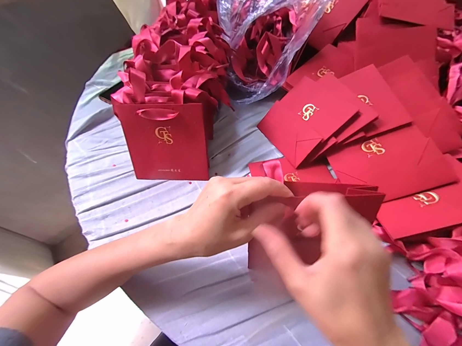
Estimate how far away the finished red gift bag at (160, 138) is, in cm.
35.9
